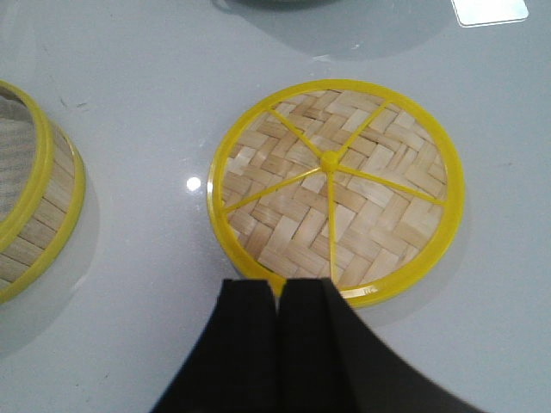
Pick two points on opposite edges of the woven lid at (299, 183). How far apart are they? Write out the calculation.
Actual span: about 21.4 cm
Opposite edges: (211, 170), (460, 209)
Apparent span = sqrt((460 - 211)^2 + (209 - 170)^2) = 252 px
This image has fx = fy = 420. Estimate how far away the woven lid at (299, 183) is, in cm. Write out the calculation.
Depth = focal length * actual span / apparent span = 420 * 21.4 / 252 = 35.7 cm
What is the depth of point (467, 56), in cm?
43.6
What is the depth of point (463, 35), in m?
0.45
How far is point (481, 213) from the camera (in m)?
0.36
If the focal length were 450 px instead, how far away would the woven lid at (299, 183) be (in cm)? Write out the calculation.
Depth = focal length * actual span / apparent span = 450 * 21.4 / 252 = 38.2 cm
